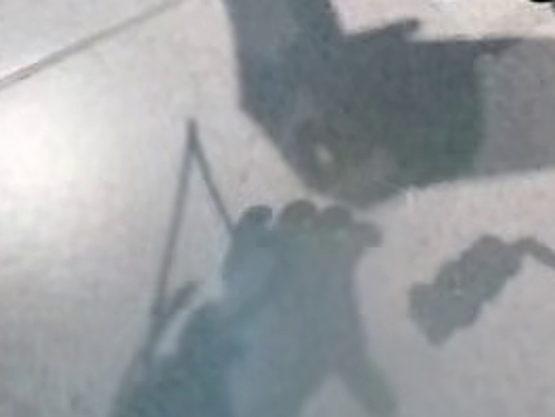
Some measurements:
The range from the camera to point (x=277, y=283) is 423 millimetres.
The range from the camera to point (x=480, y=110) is 465 millimetres.
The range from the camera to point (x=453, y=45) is 468 millimetres.
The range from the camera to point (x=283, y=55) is 445 millimetres.
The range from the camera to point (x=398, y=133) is 450 millimetres.
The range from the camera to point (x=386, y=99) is 452 millimetres.
